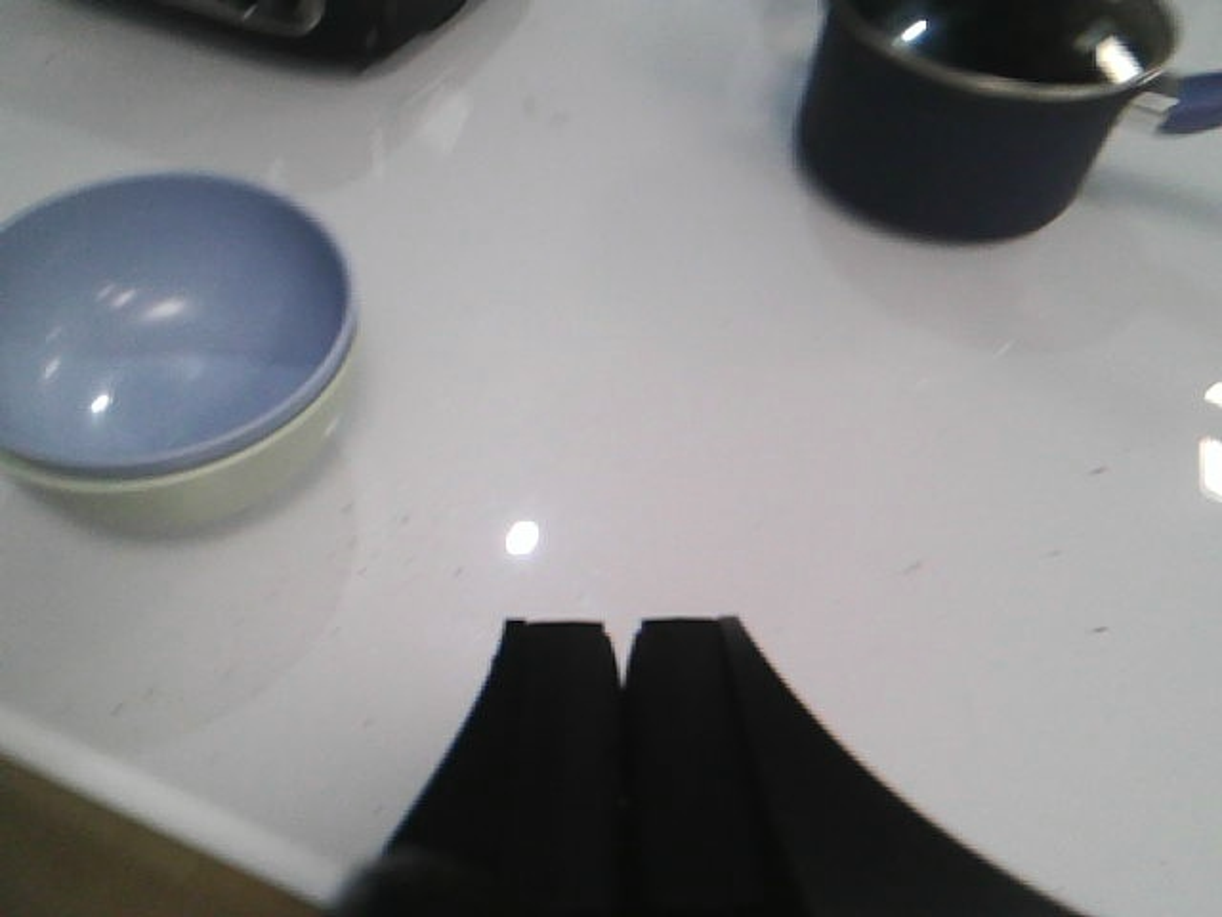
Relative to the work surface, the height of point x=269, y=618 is 0 millimeters.
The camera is 308 millimeters above the work surface.
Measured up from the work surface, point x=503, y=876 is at 232 millimeters.
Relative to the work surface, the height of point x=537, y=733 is 221 millimeters.
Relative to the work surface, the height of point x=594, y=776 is 224 millimeters.
